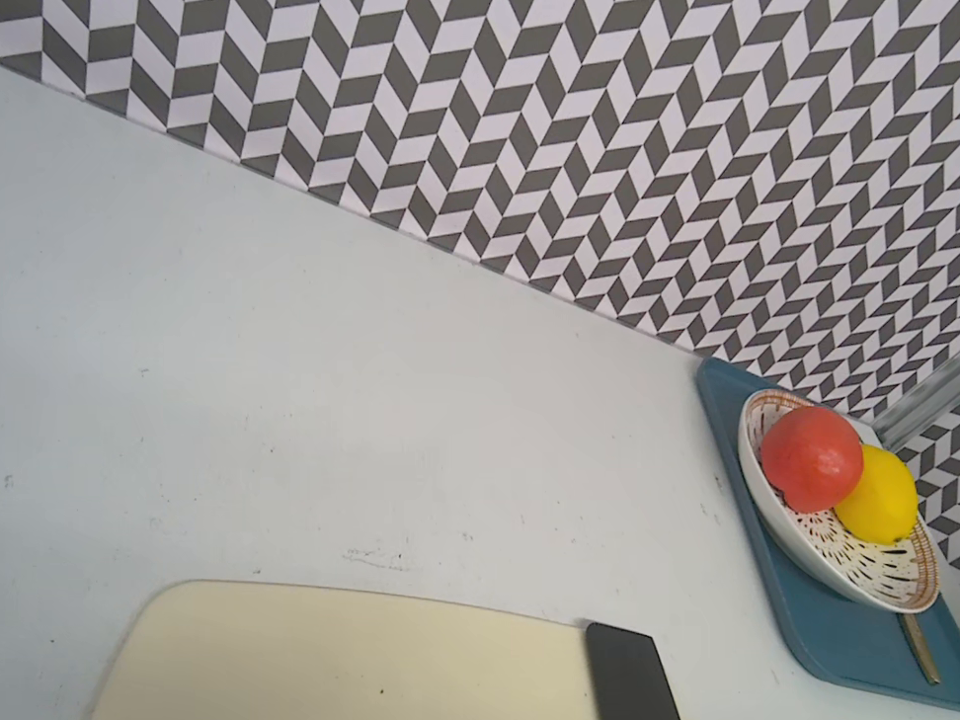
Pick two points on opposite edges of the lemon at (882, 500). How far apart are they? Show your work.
Real size ≈ 6.7 cm
Edges: (865, 539), (900, 461)
Size in the image = √((900 - 865)² + (539 - 461)²) = 85 px
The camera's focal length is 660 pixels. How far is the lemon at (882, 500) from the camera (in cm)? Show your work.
Distance = focal length · real size / size in the image = 660 · 6.7 / 85 = 52.0 cm
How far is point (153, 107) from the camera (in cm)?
46.4
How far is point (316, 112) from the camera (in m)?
0.481
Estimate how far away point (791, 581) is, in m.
0.510
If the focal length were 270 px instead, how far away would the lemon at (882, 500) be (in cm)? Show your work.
Distance = focal length · real size / size in the image = 270 · 6.7 / 85 = 21.3 cm
